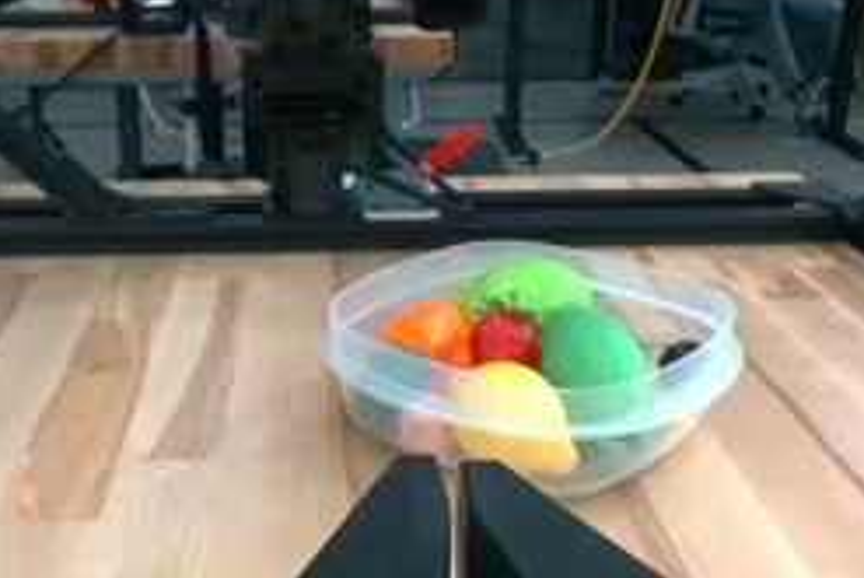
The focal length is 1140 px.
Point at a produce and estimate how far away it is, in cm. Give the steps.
Position in the image: (501, 397)
Opposite edges: (463, 418), (564, 418)
Size in the image = 564 - 463 = 101 px
True size ≈ 3.9 cm
Depth = focal length · true size / size in the image = 1140 · 3.9 / 101 = 44.0 cm
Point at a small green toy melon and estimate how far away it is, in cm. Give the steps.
Position in the image: (533, 285)
Opposite edges: (466, 292), (589, 292)
Size in the image = 589 - 466 = 123 px
True size ≈ 5.7 cm
Depth = focal length · true size / size in the image = 1140 · 5.7 / 123 = 52.8 cm
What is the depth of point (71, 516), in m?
0.447
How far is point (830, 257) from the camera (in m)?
0.734
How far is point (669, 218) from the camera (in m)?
0.777
